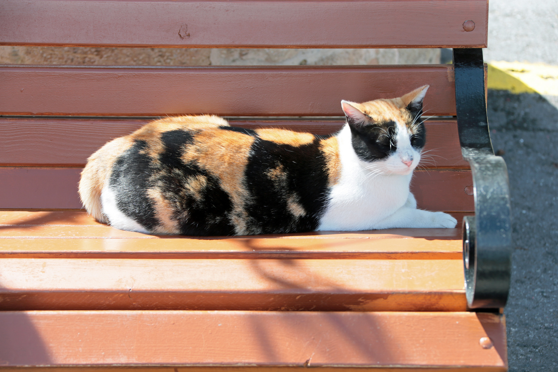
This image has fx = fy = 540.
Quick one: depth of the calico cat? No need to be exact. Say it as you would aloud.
Sixty-five centimetres.
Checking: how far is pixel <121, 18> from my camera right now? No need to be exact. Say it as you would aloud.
Sixty-nine centimetres.
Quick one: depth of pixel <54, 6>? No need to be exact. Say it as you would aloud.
Sixty-eight centimetres.
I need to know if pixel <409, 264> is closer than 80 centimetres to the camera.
Yep.
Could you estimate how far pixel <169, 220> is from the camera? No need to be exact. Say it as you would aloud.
Sixty-four centimetres.
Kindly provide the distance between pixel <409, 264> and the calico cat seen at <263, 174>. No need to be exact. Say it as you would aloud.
Twenty-one centimetres.
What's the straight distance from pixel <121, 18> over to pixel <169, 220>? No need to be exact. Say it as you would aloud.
Twenty-seven centimetres.
